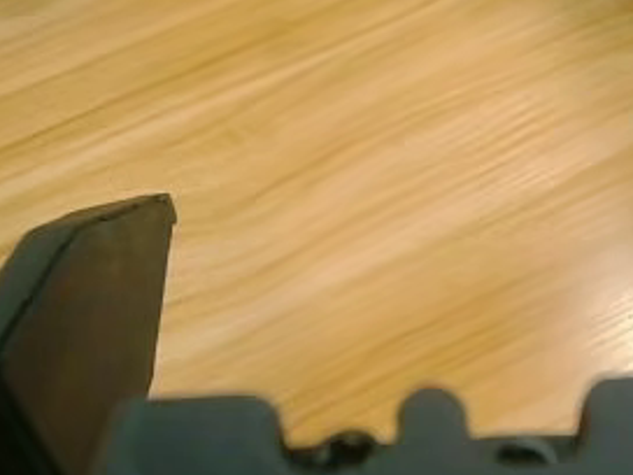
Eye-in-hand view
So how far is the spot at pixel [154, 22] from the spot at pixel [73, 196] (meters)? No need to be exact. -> 0.08
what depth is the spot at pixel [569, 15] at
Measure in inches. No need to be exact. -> 11
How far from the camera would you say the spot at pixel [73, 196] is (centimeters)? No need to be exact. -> 30
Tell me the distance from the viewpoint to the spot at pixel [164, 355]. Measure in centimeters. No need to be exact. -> 28
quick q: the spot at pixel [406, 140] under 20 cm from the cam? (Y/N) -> N
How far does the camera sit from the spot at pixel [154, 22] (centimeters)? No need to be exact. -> 31
